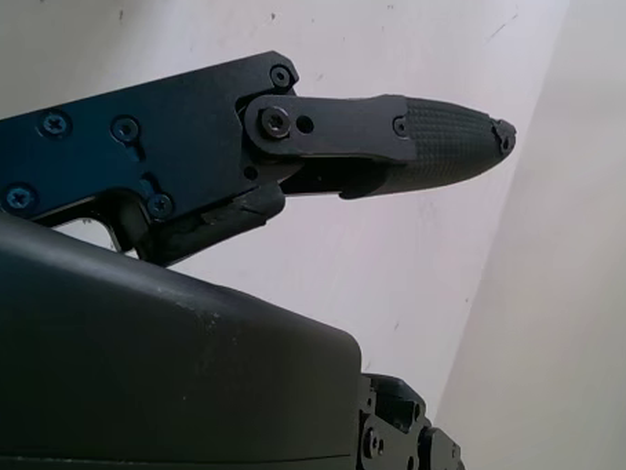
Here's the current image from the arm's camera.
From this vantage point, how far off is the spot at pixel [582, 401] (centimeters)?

Approx. 61.9 centimeters.

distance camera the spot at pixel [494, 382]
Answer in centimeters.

Approx. 67.3 centimeters.

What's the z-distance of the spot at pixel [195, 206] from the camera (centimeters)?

Approx. 8.4 centimeters.

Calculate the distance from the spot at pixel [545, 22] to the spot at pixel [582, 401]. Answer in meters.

Approx. 0.444 meters.

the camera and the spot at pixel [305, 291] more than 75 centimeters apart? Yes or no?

No.

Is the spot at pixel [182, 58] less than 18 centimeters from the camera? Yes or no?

No.

